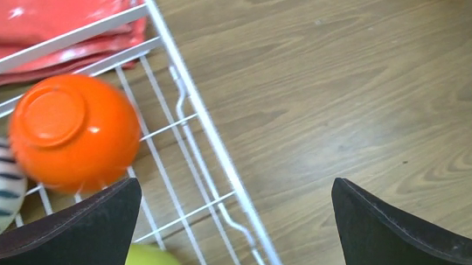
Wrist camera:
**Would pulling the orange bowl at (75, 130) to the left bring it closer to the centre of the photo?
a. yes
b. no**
b. no

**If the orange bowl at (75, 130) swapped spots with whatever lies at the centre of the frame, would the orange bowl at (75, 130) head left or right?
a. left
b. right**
b. right

